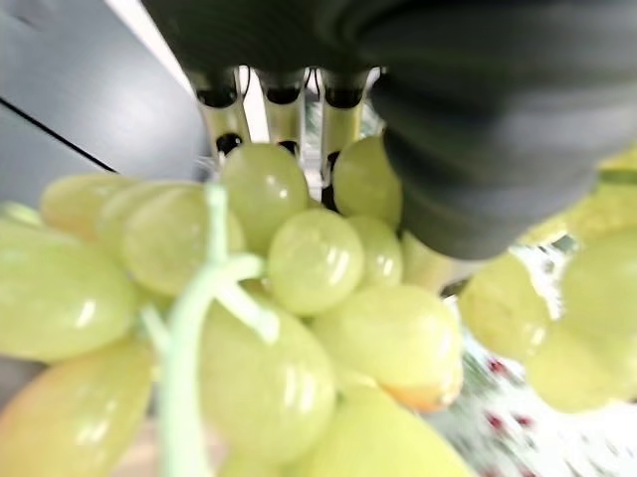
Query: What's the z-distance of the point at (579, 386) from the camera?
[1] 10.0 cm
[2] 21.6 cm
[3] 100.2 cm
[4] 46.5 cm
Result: [1]
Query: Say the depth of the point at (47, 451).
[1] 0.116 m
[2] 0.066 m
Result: [2]
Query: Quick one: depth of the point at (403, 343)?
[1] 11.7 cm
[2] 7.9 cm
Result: [2]
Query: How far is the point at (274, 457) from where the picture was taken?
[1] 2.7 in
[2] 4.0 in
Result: [1]
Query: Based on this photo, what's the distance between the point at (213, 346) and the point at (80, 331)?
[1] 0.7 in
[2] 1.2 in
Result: [2]
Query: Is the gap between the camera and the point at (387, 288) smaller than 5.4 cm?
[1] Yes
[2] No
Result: [2]
